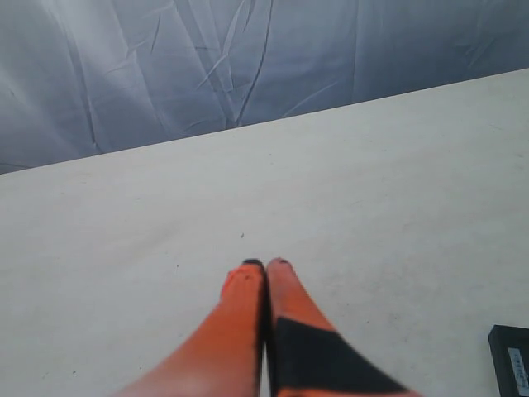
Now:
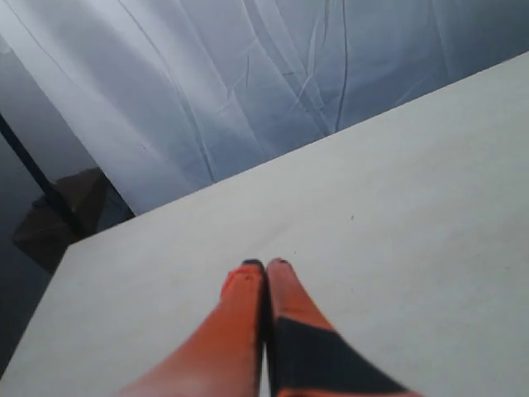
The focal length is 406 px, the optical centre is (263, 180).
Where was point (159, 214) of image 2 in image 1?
[22, 182]
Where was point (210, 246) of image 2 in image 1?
[82, 241]
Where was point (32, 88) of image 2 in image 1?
out of view
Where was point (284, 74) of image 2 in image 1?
[197, 47]
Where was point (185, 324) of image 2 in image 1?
[41, 339]
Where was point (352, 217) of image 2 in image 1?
[242, 239]
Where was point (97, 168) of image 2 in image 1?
out of view
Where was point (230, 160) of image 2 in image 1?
[119, 124]
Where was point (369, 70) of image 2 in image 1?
[284, 65]
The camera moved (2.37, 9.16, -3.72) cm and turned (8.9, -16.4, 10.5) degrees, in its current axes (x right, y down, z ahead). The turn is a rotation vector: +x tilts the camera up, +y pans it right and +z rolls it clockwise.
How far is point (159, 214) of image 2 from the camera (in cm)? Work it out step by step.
Match in image 1: (22, 182)
Lens distortion: small
Without the rotation = (22, 182) rotated by (-8.9, 16.4, -10.5) degrees = (165, 272)
Shift in y = 272 - 214 = 58 px
Pixels from centre = 272 - 180 = 92 px
Depth = (focal length · move down - pixels from centre · move ahead) / shift = (406 · 9.16 - 92 · (-3.72)) / 58 = (3718.96 - (-342.24)) / 58 = 4061.2 / 58 = 70.0 cm
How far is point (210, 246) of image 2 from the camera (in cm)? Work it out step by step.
Match in image 1: (82, 241)
Lens distortion: small
Without the rotation = (82, 241) rotated by (-8.9, 16.4, -10.5) degrees = (223, 321)
Shift in y = 321 - 246 = 75 px
Pixels from centre = 321 - 180 = 141 px
Depth = (focal length · move down - pixels from centre · move ahead) / shift = (406 · 9.16 - 141 · (-3.72)) / 75 = (3718.96 - (-524.52)) / 75 = 4243.48 / 75 = 56.6 cm
